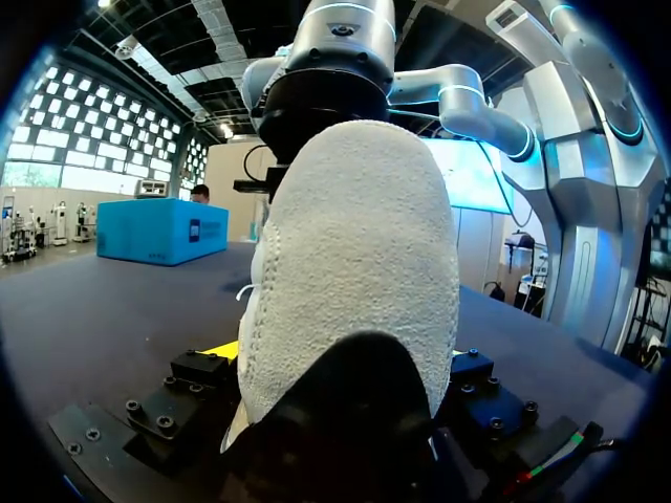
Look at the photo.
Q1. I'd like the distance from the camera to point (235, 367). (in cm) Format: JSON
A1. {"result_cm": 7.3}

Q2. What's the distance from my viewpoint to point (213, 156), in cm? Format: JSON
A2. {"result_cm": 225.5}

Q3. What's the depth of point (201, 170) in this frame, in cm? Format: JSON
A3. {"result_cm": 497.9}

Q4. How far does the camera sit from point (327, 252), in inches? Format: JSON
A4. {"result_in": 2.0}

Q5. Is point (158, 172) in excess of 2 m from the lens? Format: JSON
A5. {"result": true}

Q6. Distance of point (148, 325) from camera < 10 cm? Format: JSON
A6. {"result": false}

